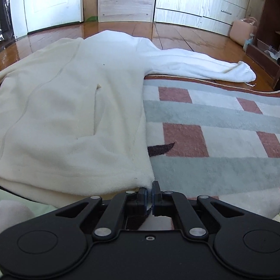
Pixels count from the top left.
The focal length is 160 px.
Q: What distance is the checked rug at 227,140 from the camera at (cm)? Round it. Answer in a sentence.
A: From the lens, the checked rug at 227,140 is about 23 centimeters away.
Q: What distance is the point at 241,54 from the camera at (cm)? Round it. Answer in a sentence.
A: From the lens, the point at 241,54 is about 69 centimeters away.
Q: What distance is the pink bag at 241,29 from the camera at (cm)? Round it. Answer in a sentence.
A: From the lens, the pink bag at 241,29 is about 77 centimeters away.
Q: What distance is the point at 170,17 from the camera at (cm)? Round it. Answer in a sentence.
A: From the lens, the point at 170,17 is about 93 centimeters away.
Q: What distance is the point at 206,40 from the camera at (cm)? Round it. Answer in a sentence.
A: From the lens, the point at 206,40 is about 75 centimeters away.
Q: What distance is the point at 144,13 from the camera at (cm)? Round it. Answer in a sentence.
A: From the lens, the point at 144,13 is about 92 centimeters away.
